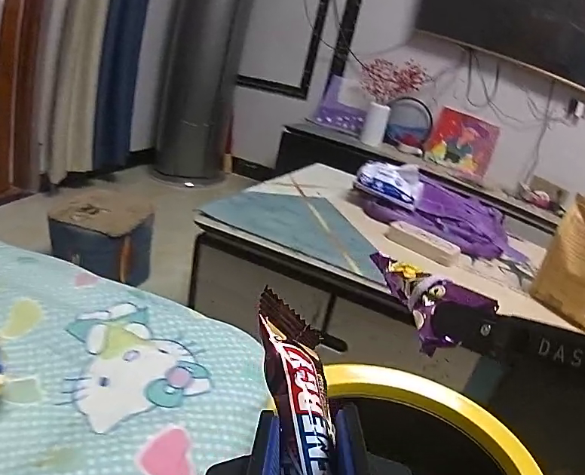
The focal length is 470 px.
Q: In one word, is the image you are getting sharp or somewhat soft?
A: Soft
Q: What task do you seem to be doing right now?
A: I seem to be putting wrappers into a bin.
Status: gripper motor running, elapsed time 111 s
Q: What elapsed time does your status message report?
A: The elapsed time is 111 s.
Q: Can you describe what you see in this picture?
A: I see a cluttered room with a brown wrapper held near a yellow-rimmed bin, a cartoon cat patterned cloth on the left, and a table with a purple bag on it behind.
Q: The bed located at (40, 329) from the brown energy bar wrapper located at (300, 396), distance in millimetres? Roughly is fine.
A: 244 mm
